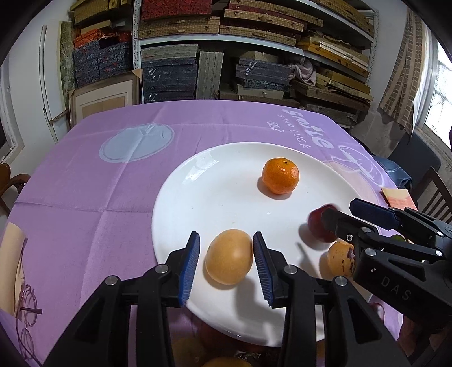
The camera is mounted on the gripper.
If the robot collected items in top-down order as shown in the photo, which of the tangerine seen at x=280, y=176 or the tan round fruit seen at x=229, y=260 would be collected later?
the tan round fruit
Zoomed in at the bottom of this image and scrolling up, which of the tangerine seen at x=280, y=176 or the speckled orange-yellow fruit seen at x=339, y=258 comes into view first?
the speckled orange-yellow fruit
